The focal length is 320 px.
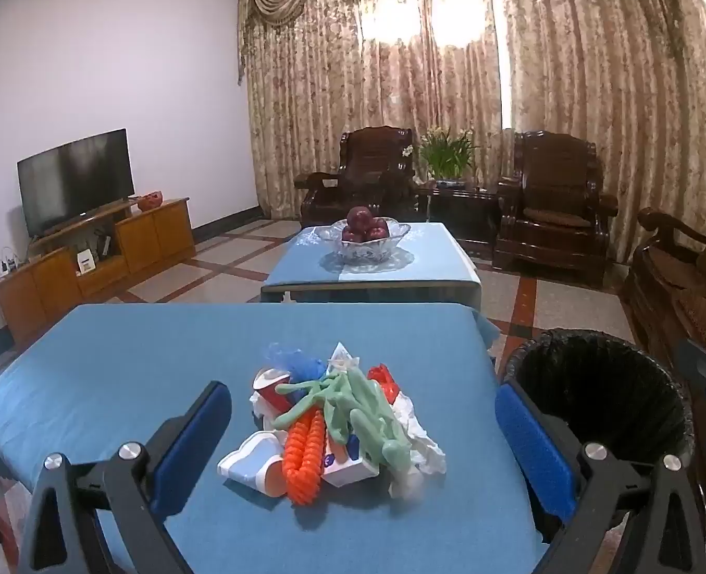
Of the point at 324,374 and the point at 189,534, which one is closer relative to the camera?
the point at 189,534

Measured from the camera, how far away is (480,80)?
7.157ft

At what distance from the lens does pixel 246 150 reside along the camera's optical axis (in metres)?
3.724

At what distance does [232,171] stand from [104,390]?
12.075ft

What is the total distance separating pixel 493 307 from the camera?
5.239 feet

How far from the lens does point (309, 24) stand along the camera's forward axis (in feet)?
8.793

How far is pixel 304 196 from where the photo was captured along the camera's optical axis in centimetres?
367.6

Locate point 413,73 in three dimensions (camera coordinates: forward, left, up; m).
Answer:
(2.436, -0.539, 1.967)

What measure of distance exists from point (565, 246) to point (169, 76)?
3.977m

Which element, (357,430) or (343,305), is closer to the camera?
(357,430)

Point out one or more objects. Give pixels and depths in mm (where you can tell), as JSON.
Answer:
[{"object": "low table", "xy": [310, 273], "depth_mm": 881}, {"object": "television", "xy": [76, 179]}, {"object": "potted plant", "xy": [446, 153], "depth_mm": 2113}, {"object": "small white carton", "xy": [352, 468], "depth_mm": 280}, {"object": "red-and-white paper cup", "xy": [271, 390], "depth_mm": 376}]

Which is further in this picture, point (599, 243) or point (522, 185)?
point (522, 185)

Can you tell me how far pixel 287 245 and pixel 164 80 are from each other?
235.3 cm

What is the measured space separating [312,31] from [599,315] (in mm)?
3752

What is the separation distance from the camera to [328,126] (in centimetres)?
314.0

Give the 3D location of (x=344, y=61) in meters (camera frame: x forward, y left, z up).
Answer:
(2.720, 0.108, 2.339)

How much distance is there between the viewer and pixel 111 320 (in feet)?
2.342

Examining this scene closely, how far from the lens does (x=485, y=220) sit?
2136 mm
